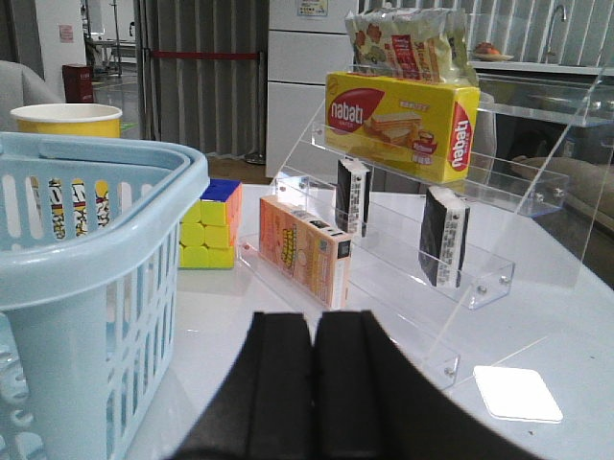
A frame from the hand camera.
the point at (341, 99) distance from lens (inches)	22.2
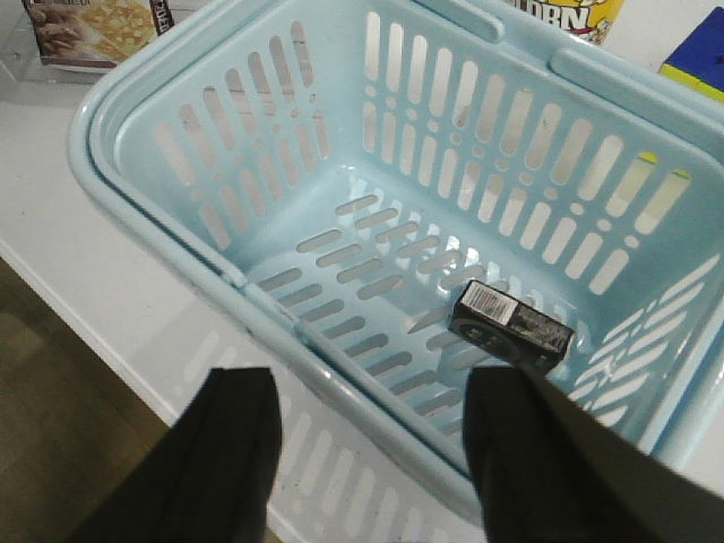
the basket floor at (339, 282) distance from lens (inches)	17.1
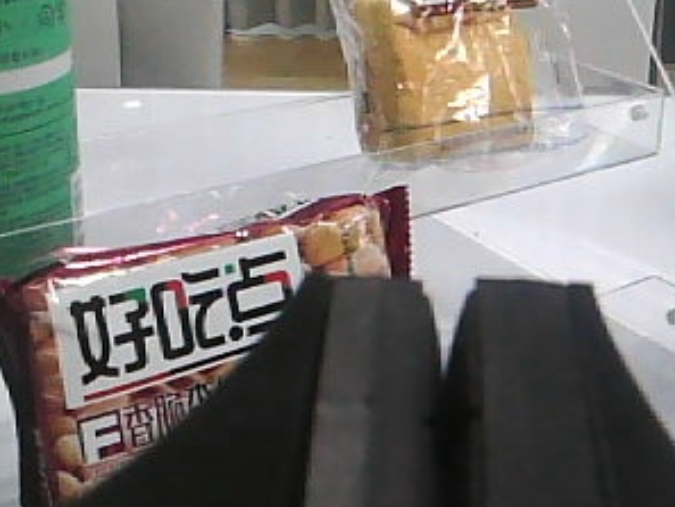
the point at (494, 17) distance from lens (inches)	18.4
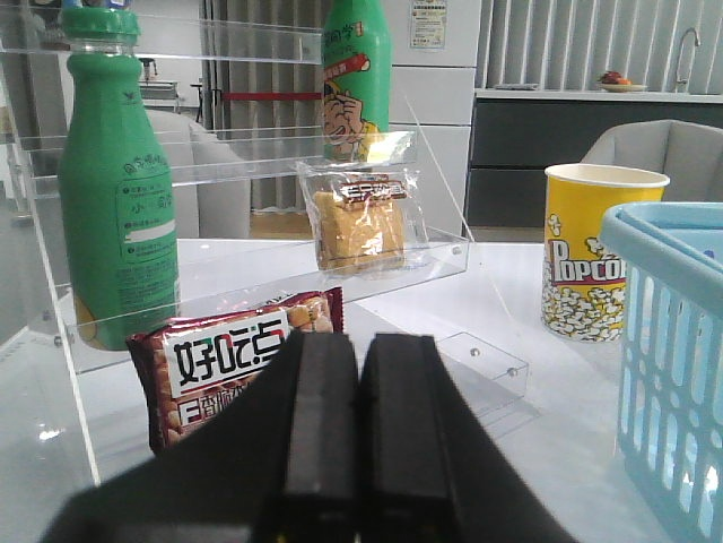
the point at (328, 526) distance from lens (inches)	2.7
